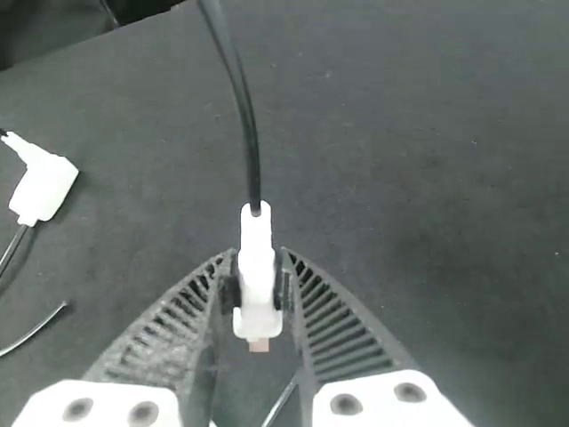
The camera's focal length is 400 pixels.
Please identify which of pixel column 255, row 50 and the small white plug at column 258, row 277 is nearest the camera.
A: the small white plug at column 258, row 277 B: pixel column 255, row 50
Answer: A
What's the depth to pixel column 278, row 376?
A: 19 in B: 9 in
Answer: B
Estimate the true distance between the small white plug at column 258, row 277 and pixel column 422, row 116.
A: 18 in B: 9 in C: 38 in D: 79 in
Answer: B
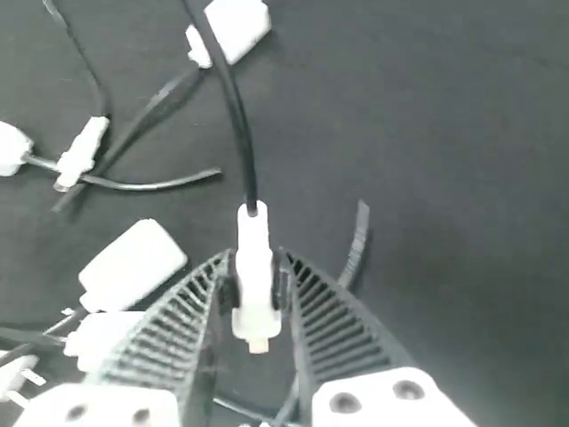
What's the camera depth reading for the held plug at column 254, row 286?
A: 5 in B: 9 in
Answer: A
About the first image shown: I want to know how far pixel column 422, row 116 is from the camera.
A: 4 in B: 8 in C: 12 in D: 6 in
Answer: C
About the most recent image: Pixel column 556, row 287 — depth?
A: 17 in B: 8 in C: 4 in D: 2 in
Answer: B
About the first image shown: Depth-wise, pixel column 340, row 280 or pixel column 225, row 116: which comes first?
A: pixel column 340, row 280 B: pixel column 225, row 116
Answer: A
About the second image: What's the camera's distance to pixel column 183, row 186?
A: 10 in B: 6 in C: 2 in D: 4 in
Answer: A
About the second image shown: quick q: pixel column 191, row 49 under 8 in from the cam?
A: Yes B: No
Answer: B
